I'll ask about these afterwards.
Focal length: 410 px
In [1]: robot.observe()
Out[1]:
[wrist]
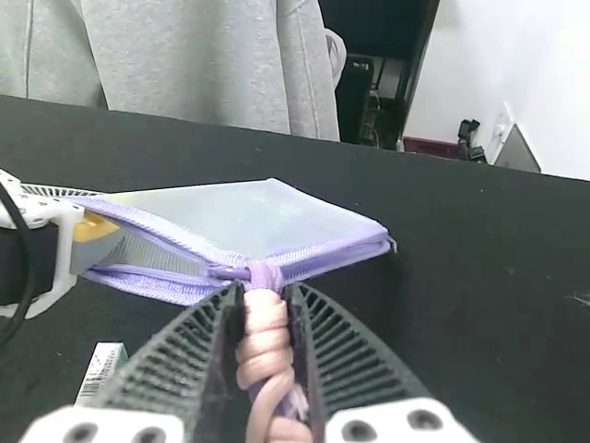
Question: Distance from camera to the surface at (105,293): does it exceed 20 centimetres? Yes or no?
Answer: yes

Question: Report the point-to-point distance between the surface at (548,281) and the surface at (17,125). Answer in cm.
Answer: 59.9 centimetres

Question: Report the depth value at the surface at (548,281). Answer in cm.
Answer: 32.7 centimetres

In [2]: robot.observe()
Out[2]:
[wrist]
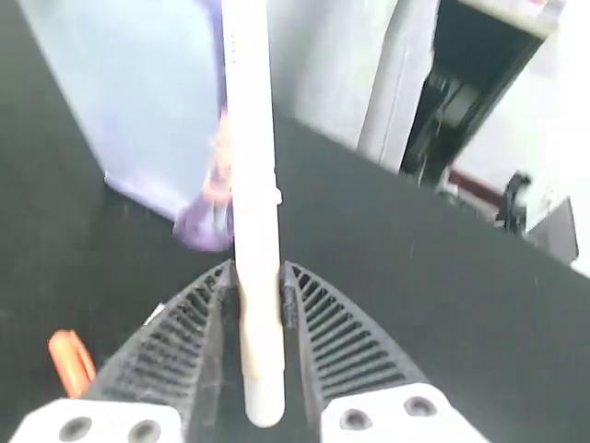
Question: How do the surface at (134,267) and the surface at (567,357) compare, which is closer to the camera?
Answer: the surface at (134,267)

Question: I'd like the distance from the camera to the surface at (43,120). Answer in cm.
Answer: 39.8 centimetres

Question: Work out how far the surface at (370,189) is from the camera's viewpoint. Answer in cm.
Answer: 45.4 centimetres

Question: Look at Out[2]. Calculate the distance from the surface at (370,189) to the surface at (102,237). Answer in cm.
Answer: 26.8 centimetres

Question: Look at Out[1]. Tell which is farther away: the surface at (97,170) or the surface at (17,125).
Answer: the surface at (17,125)

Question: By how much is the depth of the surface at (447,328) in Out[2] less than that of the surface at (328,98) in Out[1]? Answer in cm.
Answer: 34.1 centimetres

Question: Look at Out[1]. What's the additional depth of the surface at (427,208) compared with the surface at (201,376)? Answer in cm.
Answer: 30.3 centimetres

